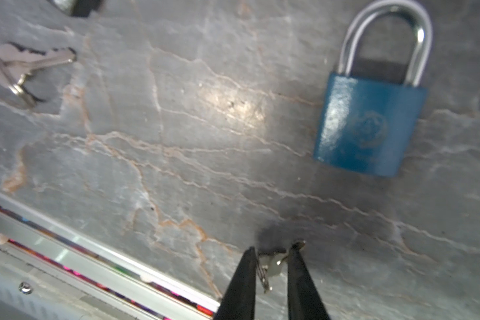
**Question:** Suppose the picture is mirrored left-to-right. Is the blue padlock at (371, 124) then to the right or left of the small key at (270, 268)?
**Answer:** left

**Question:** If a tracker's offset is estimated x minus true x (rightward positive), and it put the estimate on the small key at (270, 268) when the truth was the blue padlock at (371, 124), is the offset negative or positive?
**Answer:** negative

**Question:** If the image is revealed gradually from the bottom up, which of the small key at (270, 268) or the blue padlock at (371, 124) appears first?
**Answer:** the small key

